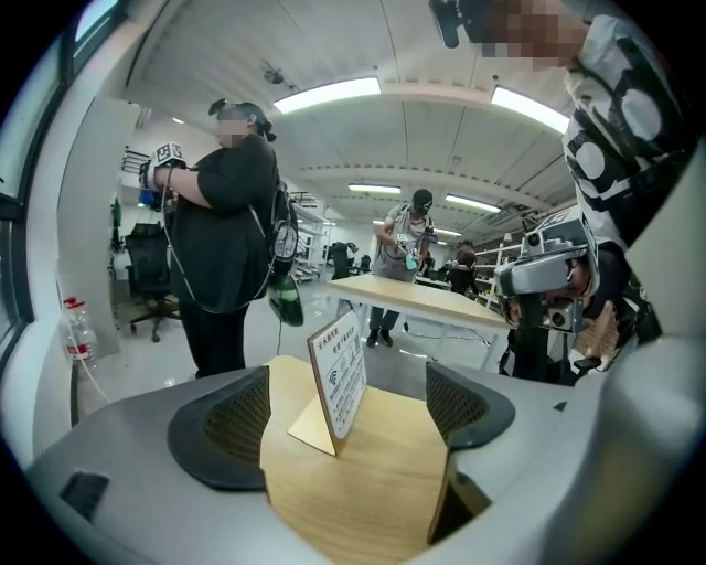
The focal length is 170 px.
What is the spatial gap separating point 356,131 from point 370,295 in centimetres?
274.0

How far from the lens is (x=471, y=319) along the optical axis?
0.674 meters

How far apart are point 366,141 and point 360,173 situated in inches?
38.04

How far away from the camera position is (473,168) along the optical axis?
218.6cm

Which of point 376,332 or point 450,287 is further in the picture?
point 450,287

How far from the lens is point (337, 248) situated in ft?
9.872

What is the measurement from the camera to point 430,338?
7.282 ft

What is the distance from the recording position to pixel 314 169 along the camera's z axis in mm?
3460

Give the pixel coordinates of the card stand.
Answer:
(342, 380)

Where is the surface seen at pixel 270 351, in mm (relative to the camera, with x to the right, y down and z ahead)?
(-713, 562, 1341)

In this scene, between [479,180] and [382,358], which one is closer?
[382,358]

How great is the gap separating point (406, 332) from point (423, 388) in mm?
1107

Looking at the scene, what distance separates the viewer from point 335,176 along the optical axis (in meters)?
3.387

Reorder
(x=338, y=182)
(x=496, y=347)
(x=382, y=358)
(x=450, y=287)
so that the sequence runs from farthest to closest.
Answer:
(x=338, y=182) → (x=450, y=287) → (x=382, y=358) → (x=496, y=347)

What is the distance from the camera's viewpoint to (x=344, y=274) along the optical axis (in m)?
2.842

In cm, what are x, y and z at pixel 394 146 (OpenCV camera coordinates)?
(70.4, -235.1, 224.3)

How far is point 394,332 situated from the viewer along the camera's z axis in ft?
7.308

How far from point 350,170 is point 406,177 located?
123.0cm
